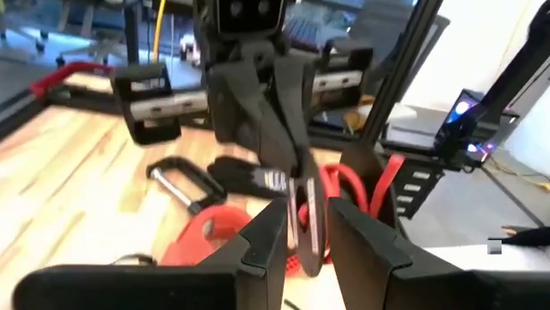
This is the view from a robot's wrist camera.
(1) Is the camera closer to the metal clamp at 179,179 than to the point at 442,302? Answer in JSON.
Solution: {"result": false}
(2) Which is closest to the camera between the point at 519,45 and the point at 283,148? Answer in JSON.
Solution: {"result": "point at 283,148"}
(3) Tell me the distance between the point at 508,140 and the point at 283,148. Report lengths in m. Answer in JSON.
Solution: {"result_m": 3.75}
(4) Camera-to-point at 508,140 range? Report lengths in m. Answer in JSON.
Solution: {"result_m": 3.01}
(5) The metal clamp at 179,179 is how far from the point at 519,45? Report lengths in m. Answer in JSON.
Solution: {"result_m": 3.11}
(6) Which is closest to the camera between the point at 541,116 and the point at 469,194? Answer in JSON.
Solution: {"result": "point at 469,194"}
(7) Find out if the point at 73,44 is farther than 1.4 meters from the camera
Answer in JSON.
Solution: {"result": true}
